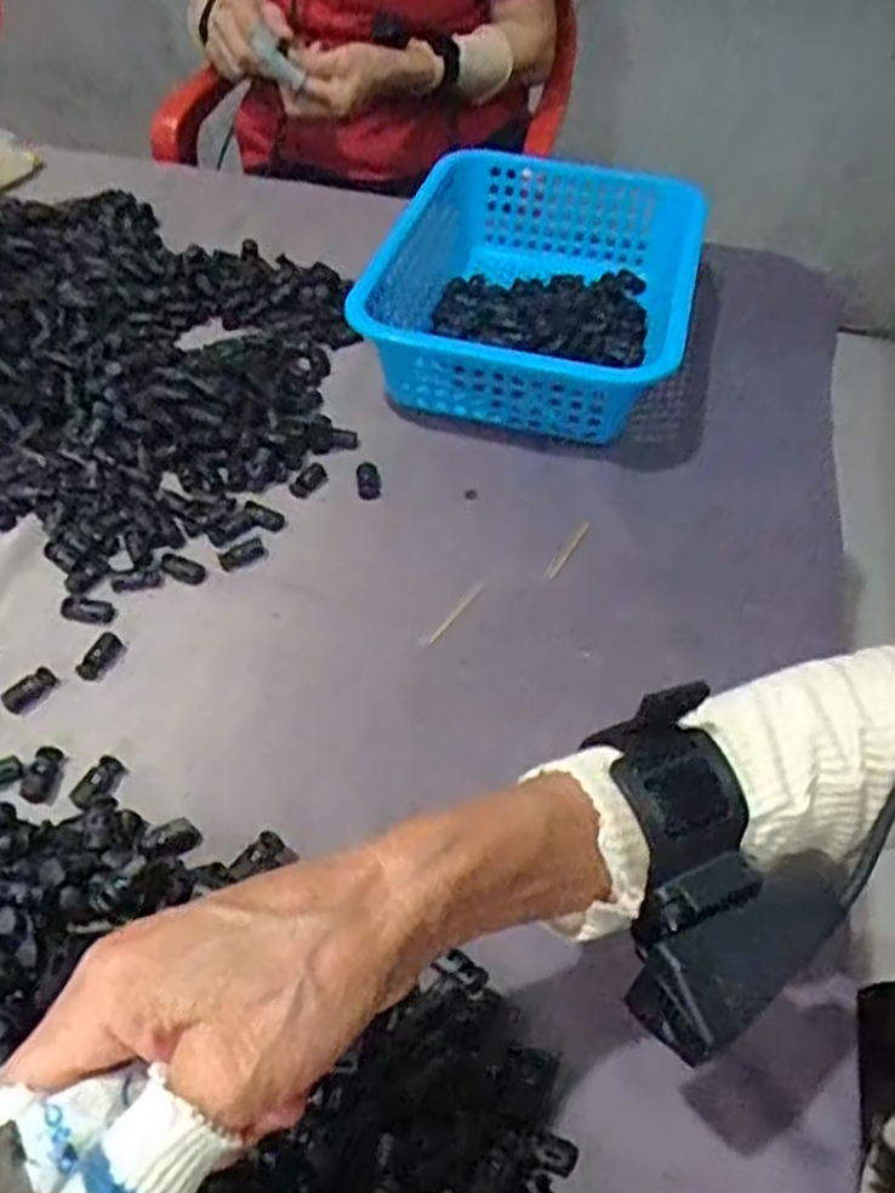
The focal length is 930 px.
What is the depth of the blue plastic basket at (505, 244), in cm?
69.0
